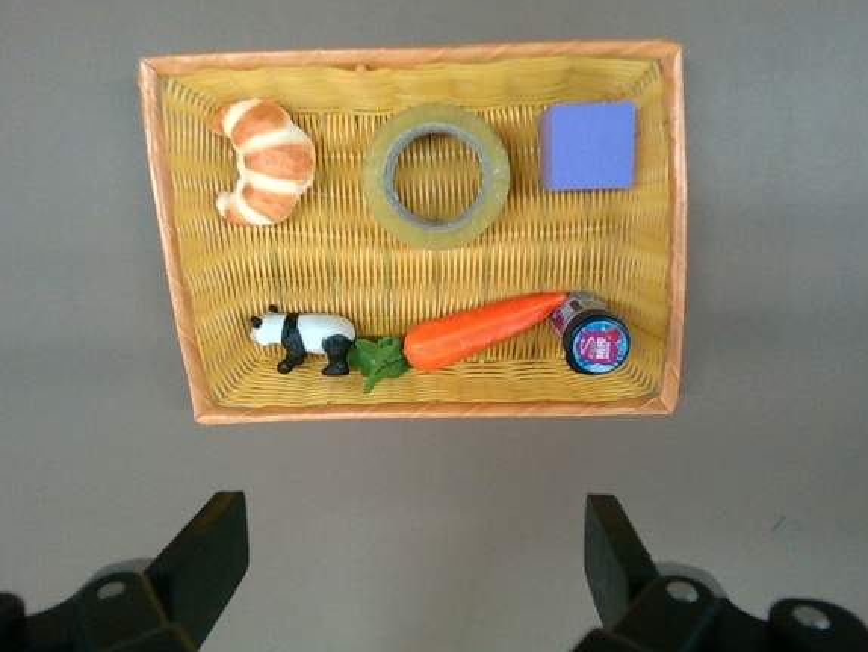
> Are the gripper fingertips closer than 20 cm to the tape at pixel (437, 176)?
No
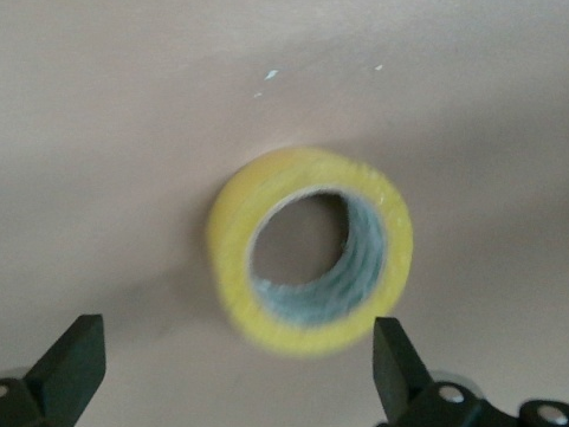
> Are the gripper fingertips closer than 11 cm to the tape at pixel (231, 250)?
Yes
